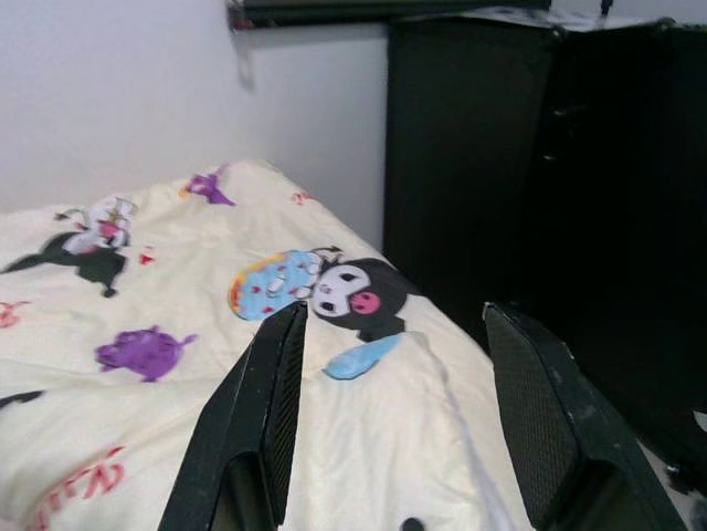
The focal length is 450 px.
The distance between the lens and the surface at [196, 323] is 23.3 inches.
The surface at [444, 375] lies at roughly 16.7 inches from the camera.
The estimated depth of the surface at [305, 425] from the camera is 15.6 inches.
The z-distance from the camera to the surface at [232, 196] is 33.5 inches.
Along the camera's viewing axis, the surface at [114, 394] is 16.6 inches out.
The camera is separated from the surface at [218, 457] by 2.6 inches.
